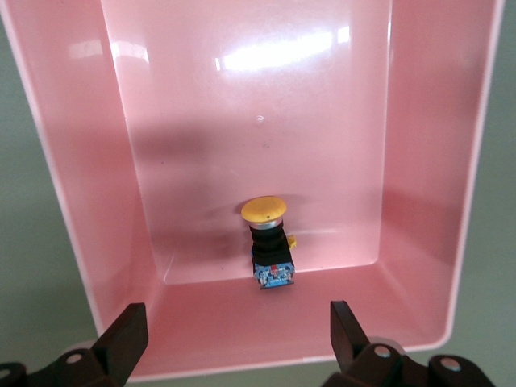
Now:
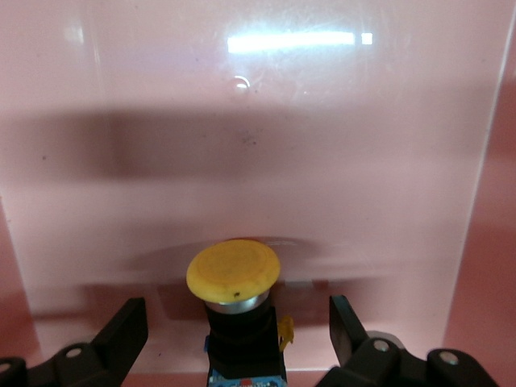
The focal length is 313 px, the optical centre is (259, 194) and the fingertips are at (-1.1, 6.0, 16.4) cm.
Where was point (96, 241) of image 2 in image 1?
[188, 203]
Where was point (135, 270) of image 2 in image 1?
[209, 219]
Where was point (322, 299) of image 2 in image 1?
[309, 227]
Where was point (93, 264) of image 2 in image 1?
[186, 216]
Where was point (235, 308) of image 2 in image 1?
[267, 226]
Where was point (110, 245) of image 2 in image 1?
[196, 205]
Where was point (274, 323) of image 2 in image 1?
[285, 236]
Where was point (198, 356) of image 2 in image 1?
[245, 268]
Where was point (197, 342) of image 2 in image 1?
[244, 259]
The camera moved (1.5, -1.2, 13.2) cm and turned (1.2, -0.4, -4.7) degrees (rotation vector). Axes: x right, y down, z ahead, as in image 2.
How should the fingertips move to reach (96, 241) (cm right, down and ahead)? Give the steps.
Same point in image 1: (188, 203)
Lens distortion: small
With the camera's turn undone = (188, 203) rotated by (-1.2, 0.4, 4.7) degrees = (189, 204)
Disparity in x = 189 - 96 = 93 px
Pixels from centre = 189 - 259 = -70 px
Depth = (focal length * move right - pixels from centre * move ahead) / disparity = (313 * 1.5 - (-70) * 13.2) / 93 = (469.5 - (-924)) / 93 = 1393.5 / 93 = 15.0 cm
Right of the camera = (x - centre x) * depth / focal length = (96 - 259) * 15.0 / 313 = -7.8 cm
Down from the camera = (y - centre y) * depth / focal length = (241 - 194) * 15.0 / 313 = 2.3 cm
Offset = (right, down, depth) - fingertips = (-7.8, 2.3, 15.0) - (-1.1, 6.0, 16.4) = (-6.7, -3.7, -1.4) cm
Between the fingers? no
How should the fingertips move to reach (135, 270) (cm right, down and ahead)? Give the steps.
Same point in image 1: (209, 219)
Lens distortion: small
With the camera's turn undone = (209, 219) rotated by (-1.2, 0.4, 4.7) degrees = (209, 221)
Disparity in x = 209 - 135 = 74 px
Pixels from centre = 209 - 259 = -50 px
Depth = (focal length * move right - pixels from centre * move ahead) / disparity = (313 * 1.5 - (-50) * 13.2) / 74 = (469.5 - (-660)) / 74 = 1129.5 / 74 = 15.3 cm
Right of the camera = (x - centre x) * depth / focal length = (135 - 259) * 15.3 / 313 = -6.1 cm
Down from the camera = (y - centre y) * depth / focal length = (270 - 194) * 15.3 / 313 = 3.7 cm
Offset = (right, down, depth) - fingertips = (-6.1, 3.7, 15.3) - (-1.1, 6.0, 16.4) = (-5.0, -2.3, -1.1) cm
Between the fingers? no
